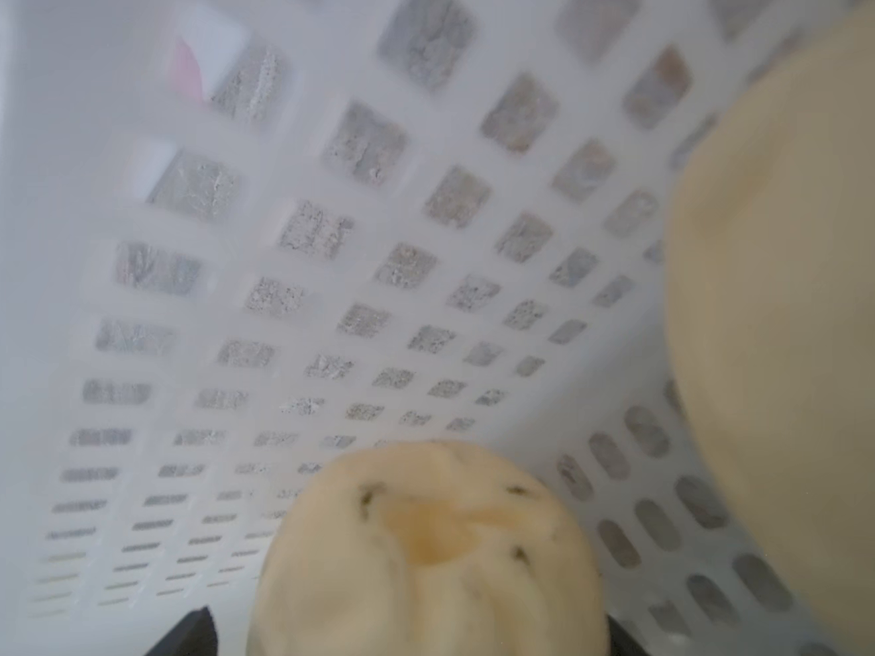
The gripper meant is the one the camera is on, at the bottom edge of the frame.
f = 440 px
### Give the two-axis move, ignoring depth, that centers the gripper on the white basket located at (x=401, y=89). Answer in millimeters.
left: 1 millimeter and up: 93 millimeters

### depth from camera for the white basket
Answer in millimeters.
47 millimeters

